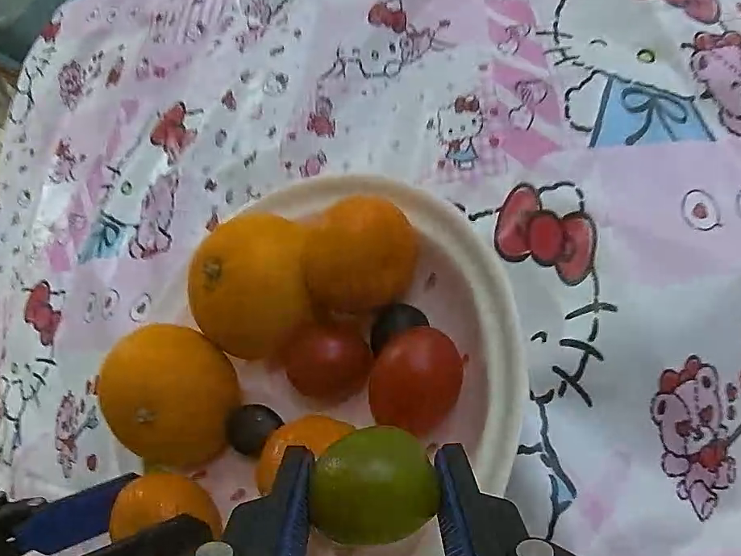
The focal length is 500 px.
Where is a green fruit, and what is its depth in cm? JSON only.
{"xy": [374, 491], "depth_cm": 10.7}
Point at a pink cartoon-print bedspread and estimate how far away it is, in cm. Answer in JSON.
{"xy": [737, 39], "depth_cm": 14.6}
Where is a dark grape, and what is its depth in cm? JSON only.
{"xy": [248, 425], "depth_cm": 19.9}
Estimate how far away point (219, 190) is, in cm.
26.8
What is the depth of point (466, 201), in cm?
19.4
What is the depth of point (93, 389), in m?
0.263
